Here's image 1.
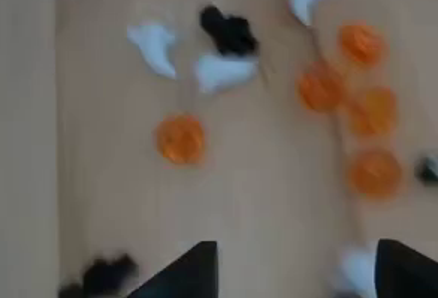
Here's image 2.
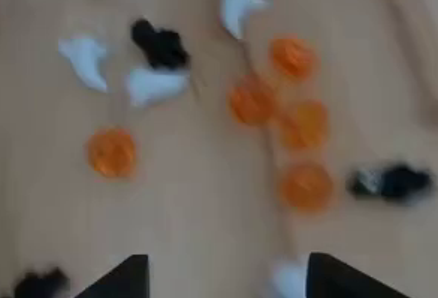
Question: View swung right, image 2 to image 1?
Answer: no

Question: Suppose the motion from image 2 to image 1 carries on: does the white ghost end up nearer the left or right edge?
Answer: right

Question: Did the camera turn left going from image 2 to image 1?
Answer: yes

